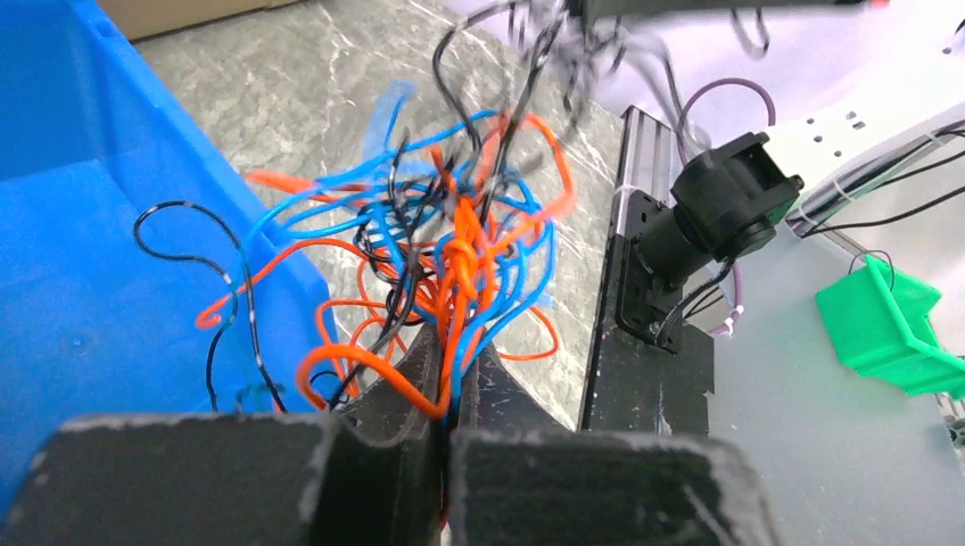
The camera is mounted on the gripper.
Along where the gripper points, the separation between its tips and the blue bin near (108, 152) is 15.7 cm.
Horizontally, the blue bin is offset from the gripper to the left.
